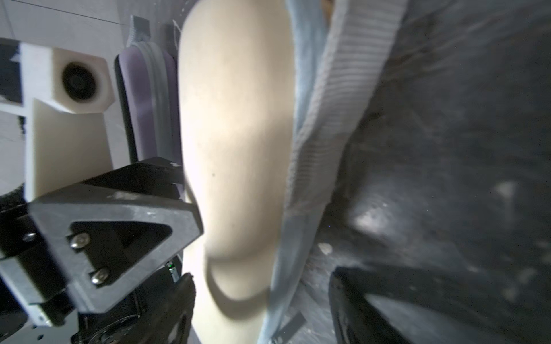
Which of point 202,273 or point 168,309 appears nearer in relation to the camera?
point 168,309

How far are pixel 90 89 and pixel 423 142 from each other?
17.2 centimetres

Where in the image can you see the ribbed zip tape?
(327, 119)

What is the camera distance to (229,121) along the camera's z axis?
6.3 centimetres

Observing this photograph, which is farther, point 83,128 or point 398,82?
point 83,128

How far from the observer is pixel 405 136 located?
0.064 metres

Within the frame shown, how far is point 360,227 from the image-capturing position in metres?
0.082

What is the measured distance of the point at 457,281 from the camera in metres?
0.060

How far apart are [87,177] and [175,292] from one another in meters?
0.108

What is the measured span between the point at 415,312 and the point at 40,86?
0.653 feet

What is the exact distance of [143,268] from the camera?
0.336ft

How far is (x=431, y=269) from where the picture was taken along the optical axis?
0.065 metres

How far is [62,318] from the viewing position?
0.109 meters

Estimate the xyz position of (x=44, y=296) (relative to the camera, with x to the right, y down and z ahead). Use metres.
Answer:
(-0.114, 0.060, 0.100)

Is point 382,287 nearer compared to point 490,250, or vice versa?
point 490,250

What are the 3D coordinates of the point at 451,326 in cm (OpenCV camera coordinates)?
(6.2, 4.8, 6.4)

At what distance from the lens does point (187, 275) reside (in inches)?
3.53

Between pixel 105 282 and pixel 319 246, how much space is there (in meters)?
0.117
